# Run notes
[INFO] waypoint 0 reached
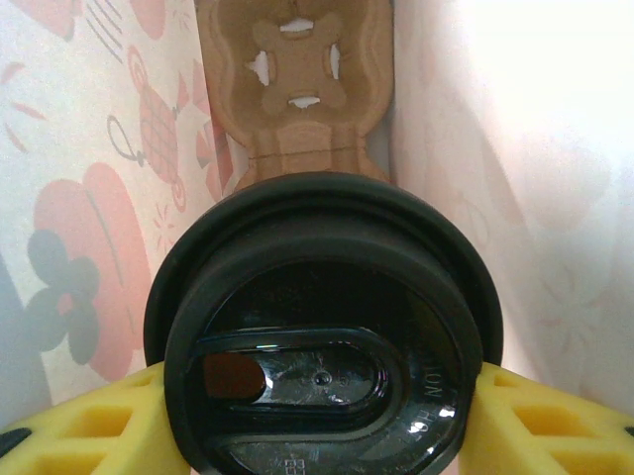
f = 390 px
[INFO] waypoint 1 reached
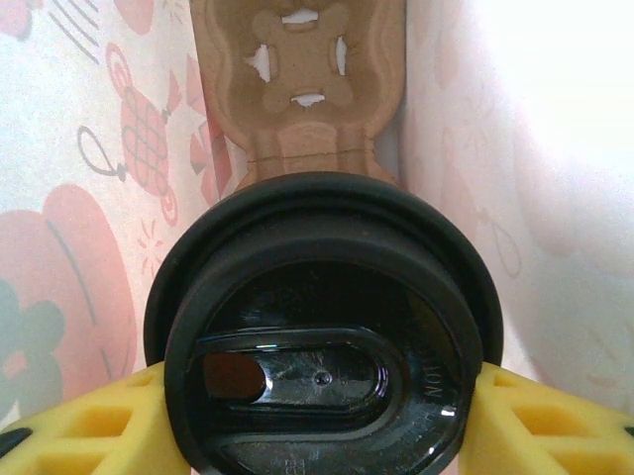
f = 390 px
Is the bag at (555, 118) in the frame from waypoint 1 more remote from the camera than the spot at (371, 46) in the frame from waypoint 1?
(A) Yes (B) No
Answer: B
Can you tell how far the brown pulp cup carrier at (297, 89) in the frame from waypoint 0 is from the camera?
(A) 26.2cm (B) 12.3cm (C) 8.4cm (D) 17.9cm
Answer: A
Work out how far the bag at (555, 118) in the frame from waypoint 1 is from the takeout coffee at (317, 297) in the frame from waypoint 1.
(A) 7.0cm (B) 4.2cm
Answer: A
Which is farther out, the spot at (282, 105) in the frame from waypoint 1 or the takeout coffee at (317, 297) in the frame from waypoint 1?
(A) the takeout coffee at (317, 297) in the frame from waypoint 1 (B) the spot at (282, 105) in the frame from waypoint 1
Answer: B
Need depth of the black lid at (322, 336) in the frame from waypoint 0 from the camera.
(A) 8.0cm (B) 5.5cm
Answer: A
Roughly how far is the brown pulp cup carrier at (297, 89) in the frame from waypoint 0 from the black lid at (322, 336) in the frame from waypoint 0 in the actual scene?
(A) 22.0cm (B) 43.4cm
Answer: A
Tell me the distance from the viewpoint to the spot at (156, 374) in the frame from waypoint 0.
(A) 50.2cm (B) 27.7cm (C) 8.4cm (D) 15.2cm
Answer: C
